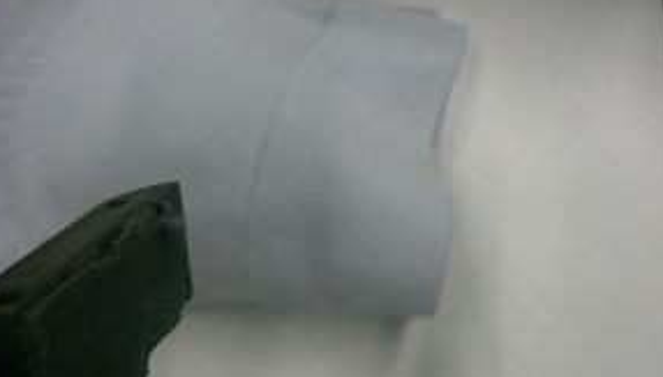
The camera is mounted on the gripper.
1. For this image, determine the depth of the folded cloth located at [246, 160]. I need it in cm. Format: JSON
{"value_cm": 18.8}
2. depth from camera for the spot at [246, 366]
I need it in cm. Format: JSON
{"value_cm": 18.0}
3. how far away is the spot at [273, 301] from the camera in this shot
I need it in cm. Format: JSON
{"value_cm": 18.3}
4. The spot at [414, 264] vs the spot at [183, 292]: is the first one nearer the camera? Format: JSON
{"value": false}
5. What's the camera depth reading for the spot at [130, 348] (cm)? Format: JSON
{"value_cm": 7.9}
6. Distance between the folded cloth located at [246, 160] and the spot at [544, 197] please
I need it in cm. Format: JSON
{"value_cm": 11.7}
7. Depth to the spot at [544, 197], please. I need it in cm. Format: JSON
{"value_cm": 19.4}
